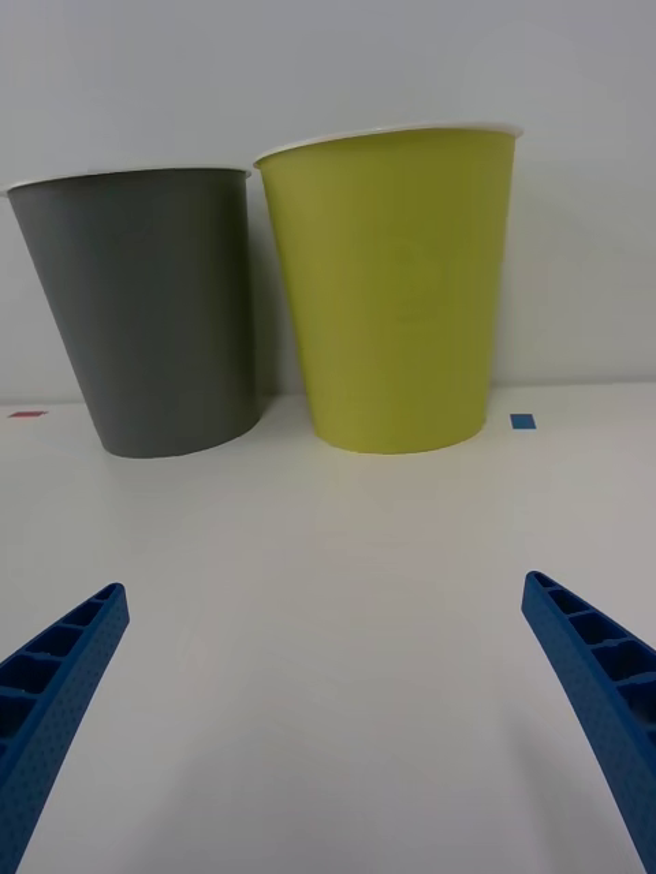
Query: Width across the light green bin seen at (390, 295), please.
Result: Around 0.165 m across.
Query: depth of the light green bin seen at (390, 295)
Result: About 0.381 m from the camera.
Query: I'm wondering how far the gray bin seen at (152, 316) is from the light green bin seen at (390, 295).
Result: Close to 0.189 m.
